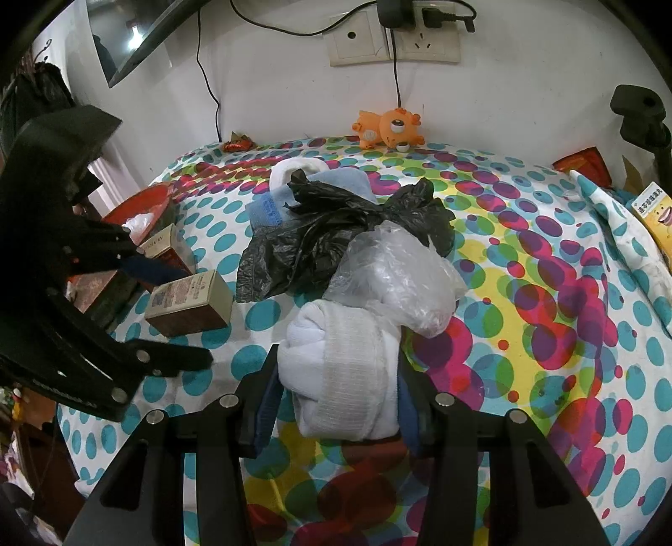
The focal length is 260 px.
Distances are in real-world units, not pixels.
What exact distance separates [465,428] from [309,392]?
0.053m

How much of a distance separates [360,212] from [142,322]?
203mm

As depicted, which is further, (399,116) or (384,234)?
(399,116)

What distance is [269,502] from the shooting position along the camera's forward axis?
0.086 meters

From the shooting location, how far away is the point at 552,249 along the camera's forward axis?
0.475 ft

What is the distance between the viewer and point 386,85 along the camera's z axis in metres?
0.254

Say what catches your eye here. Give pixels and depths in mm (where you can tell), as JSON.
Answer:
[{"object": "box", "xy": [189, 303], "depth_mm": 143}, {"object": "rolled white sock", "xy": [345, 370], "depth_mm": 85}, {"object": "blue sock", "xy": [269, 206], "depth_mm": 156}, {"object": "orange toy", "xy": [390, 127], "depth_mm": 252}, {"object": "clear plastic bag", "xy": [399, 273]}, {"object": "black plastic bag", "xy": [336, 234], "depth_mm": 132}]

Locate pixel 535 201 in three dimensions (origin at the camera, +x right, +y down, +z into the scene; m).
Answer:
(0.192, -0.080, 0.183)

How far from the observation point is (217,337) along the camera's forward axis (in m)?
0.157

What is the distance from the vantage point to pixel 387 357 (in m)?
0.093

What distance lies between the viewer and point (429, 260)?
9.4 centimetres

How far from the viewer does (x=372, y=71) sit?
244mm

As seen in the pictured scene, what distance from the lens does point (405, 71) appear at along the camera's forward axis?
0.746 feet

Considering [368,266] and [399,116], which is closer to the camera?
[368,266]

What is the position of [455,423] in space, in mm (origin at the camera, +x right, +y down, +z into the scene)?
(35, 40, 62)

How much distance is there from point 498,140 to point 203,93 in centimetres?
52.0

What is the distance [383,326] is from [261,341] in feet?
0.272

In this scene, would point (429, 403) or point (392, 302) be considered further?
point (392, 302)
